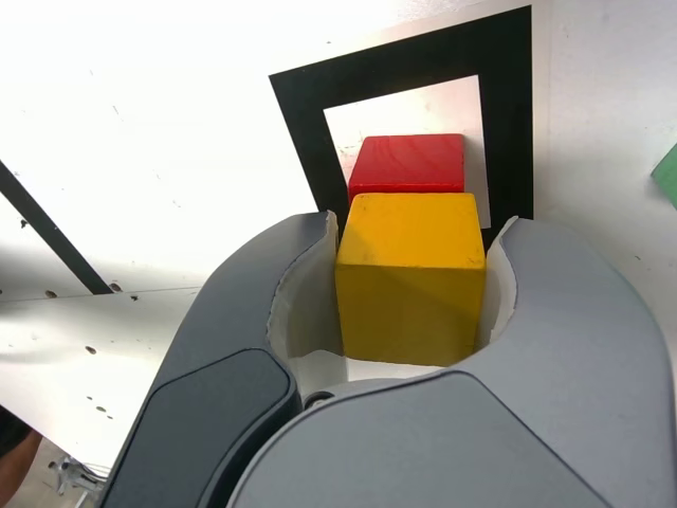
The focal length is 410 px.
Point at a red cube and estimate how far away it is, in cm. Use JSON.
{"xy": [407, 165], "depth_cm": 15.0}
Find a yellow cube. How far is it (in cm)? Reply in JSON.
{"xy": [409, 276], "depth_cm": 10.8}
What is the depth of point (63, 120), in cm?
20.1
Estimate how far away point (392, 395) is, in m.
0.060
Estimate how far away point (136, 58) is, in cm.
17.3
